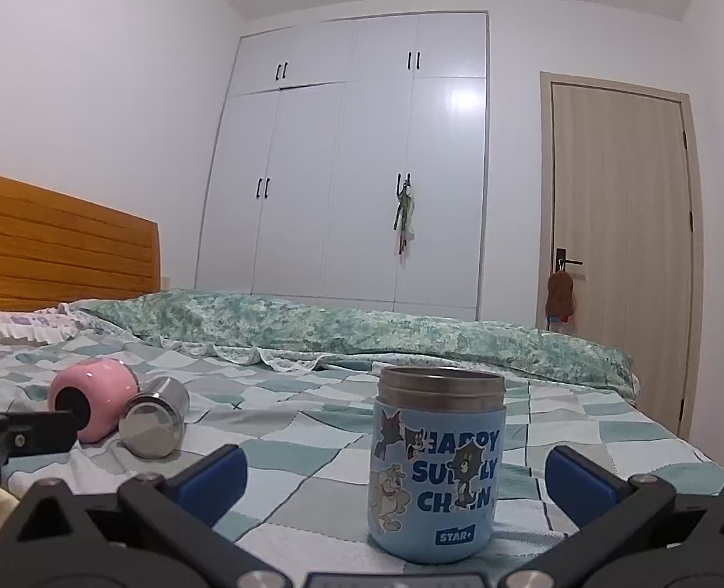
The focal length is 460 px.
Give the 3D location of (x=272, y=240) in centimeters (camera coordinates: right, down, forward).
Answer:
(-52.4, -31.4, 263.6)

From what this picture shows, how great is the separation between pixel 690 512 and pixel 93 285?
2.24 meters

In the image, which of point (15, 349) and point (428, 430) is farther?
point (15, 349)

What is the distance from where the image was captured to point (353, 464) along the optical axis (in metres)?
0.42

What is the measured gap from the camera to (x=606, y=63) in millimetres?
2166

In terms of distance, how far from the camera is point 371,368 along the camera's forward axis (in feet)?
3.62

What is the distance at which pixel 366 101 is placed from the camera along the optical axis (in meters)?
2.54

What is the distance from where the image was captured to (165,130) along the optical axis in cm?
233.6

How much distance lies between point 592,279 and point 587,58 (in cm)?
133.6

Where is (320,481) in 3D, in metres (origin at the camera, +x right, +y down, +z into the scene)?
(-0.037, 0.156, 0.361)

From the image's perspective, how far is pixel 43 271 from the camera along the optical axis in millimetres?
1570

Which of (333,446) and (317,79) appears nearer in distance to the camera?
(333,446)

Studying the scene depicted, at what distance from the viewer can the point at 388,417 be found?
0.820ft

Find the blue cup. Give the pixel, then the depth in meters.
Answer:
[437, 469], 0.230 meters

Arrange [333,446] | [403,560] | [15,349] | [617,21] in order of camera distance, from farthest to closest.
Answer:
[617,21], [15,349], [333,446], [403,560]

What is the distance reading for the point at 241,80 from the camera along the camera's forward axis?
9.225 ft

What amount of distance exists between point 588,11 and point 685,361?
2.18 meters

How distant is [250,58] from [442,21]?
1296mm

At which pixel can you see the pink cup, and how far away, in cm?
(93, 398), 39.1 cm
